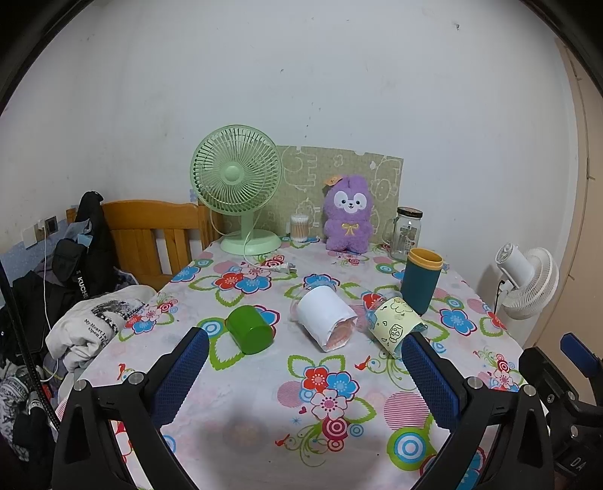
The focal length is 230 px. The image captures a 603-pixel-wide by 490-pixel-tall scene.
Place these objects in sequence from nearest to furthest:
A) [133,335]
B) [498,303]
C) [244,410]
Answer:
[244,410]
[133,335]
[498,303]

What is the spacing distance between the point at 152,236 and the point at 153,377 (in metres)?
0.881

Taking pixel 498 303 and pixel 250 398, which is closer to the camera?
pixel 250 398

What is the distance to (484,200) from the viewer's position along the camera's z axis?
63.4 centimetres

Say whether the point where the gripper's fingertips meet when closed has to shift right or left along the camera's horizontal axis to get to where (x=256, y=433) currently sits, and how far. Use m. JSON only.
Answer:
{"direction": "left", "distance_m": 0.048}

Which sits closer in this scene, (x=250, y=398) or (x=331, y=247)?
(x=250, y=398)

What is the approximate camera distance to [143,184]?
689 millimetres

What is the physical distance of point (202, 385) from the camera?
23.3 centimetres

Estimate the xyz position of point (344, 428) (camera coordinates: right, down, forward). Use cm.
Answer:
(4.2, 17.4, 19.6)

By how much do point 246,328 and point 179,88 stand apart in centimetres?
81.9

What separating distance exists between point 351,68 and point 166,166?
2.281 ft

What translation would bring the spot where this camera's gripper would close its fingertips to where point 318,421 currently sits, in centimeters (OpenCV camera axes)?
(1.6, 13.3, 7.4)

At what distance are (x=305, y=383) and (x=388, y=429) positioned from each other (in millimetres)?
115

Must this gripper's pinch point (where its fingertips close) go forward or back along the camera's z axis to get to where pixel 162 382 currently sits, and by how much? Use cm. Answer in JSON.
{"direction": "back", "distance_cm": 6.7}

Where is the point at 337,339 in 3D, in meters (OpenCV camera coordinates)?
(0.046, 0.105, 0.307)

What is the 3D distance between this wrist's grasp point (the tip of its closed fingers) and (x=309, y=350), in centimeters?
19.6

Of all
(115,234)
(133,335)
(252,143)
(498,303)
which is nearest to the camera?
(133,335)

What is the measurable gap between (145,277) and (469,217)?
129.8 cm

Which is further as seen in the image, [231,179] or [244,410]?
[231,179]

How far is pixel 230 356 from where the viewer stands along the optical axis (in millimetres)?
285

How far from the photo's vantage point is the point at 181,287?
16.97 inches

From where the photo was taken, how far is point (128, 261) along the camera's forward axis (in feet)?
2.599

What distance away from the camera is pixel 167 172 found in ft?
2.202

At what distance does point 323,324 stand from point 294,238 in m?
0.455

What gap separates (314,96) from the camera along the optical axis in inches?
22.06

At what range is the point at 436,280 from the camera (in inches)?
13.99

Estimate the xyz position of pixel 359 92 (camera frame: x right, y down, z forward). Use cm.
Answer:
(16.8, -51.4, 54.5)
